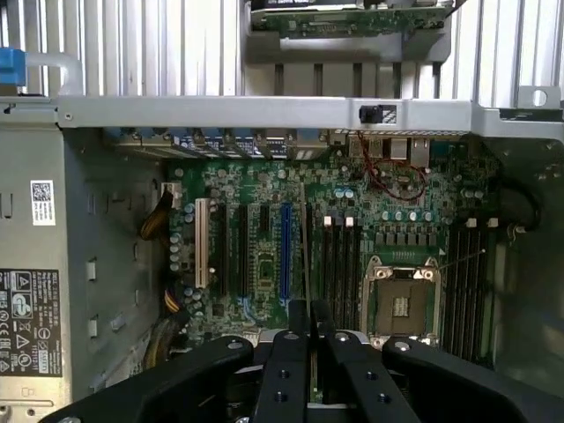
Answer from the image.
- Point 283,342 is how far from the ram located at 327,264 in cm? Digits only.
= 23.7
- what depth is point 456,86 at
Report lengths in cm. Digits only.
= 34.9
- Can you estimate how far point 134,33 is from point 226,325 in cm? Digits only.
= 30.9
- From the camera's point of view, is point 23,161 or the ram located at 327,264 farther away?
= ram located at 327,264
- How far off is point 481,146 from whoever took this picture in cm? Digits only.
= 32.3
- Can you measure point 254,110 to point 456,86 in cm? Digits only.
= 26.3
